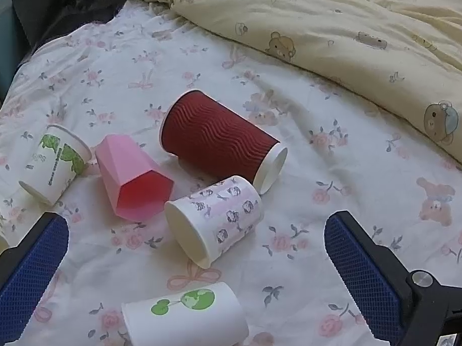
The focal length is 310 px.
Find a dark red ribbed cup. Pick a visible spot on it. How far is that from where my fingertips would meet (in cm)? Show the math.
Where the fingertips would meet: pixel (199, 212), depth ≈ 12.9 cm
Dark red ribbed cup: pixel (199, 131), depth ≈ 32.7 cm
Ahead = object depth − fingertip depth = 32.7 − 12.9 = 19.8 cm
Right of the fingertips ≈ 0.2 cm
Down from the fingertips ≈ -3.2 cm
Total distance = √(ahead² + right² + down²) = √(19.8² + 0.2² + (-3.2)²) = 20.1 cm
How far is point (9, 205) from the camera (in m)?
0.339
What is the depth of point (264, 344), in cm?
20.2
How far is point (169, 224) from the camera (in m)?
0.287
